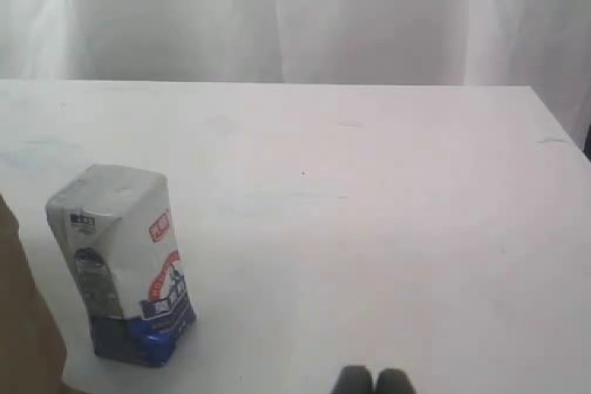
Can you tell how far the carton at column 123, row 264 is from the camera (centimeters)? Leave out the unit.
29.8
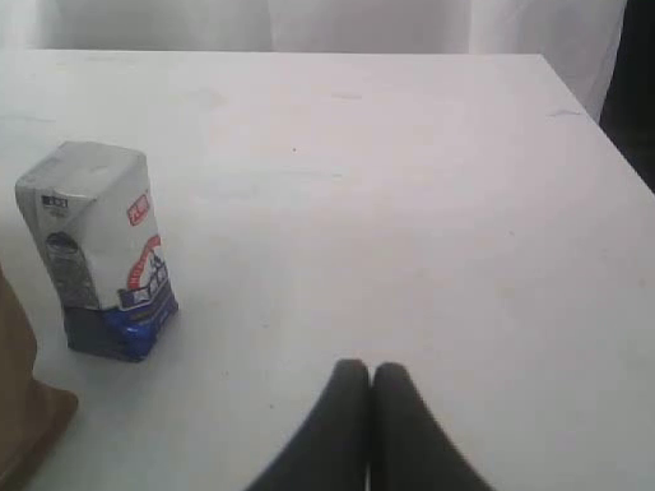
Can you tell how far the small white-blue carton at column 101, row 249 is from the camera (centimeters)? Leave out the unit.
29.5
